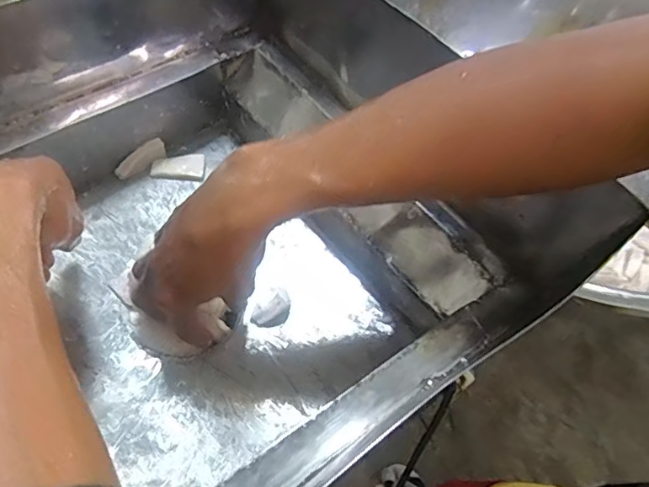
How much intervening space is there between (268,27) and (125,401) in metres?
0.359

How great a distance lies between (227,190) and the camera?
314 mm

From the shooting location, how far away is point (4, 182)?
25.3 cm

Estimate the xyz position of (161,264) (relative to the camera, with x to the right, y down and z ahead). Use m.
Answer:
(-0.107, 0.014, 0.342)

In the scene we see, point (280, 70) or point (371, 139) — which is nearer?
point (371, 139)

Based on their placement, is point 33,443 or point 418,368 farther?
point 418,368

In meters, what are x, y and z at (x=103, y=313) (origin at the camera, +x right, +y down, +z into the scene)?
(-0.184, 0.058, 0.427)

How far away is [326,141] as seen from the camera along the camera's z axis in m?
0.315

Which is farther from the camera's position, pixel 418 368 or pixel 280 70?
pixel 280 70

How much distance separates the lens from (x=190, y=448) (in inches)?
15.19

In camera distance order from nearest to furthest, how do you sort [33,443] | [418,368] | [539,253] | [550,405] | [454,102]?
[33,443] < [454,102] < [418,368] < [539,253] < [550,405]

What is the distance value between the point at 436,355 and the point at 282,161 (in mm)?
161

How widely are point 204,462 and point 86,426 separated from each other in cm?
20.9

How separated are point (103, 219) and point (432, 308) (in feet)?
0.969

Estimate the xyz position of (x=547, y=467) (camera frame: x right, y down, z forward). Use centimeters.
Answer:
(54.0, 55.7, 144.8)

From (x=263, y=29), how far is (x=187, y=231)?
27.4 cm

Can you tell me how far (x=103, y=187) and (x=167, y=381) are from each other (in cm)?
20.0

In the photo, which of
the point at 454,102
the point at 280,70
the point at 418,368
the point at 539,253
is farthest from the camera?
the point at 280,70

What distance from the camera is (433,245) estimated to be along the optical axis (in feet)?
1.377

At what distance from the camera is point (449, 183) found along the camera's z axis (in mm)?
308

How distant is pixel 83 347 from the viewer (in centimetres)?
40.7

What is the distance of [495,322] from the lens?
38.6 centimetres

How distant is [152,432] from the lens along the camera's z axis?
387 millimetres
